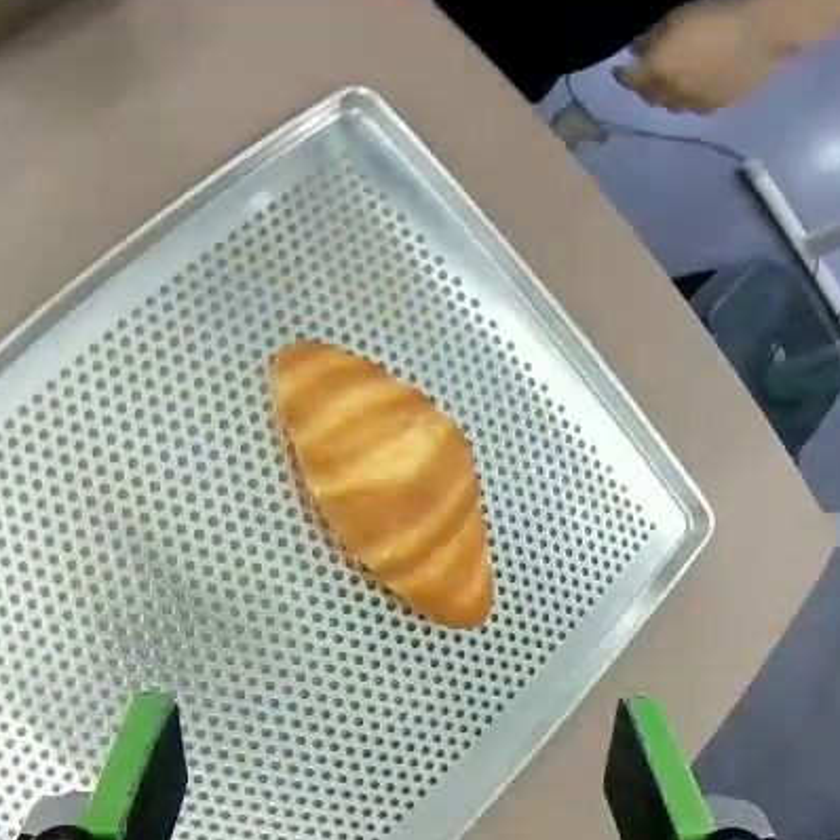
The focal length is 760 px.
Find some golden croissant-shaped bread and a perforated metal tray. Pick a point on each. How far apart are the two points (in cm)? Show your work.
Golden croissant-shaped bread: pixel (385, 463), depth ≈ 29.9 cm
Perforated metal tray: pixel (89, 532), depth ≈ 30.6 cm
Offset across the image ≈ 12.9 cm
Depth offset = 30.6 − 29.9 = 0.7 cm
Distance = √(offset across the image² + depth offset²) = √(12.9² + 0.7²) = 12.9 cm
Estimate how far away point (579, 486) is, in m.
0.386
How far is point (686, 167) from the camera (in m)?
1.566
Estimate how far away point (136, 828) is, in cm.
10.2
